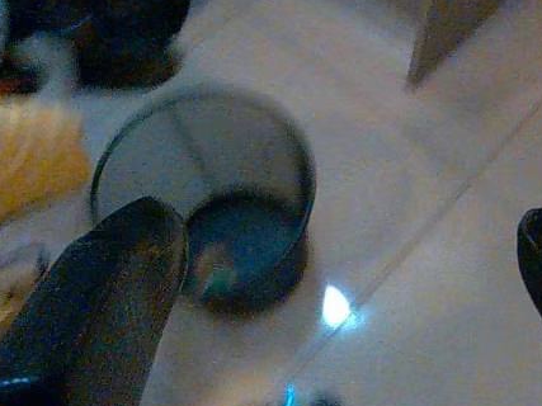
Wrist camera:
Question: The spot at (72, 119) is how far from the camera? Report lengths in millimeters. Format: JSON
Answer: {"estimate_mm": 466}

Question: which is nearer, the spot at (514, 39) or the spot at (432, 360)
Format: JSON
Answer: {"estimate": "spot at (432, 360)"}

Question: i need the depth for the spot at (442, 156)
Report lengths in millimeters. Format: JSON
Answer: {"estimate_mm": 808}

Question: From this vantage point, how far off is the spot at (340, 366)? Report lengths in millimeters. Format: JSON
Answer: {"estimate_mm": 714}

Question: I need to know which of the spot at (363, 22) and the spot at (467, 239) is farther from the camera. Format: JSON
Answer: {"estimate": "spot at (363, 22)"}

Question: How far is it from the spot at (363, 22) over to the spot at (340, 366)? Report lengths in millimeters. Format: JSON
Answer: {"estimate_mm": 585}

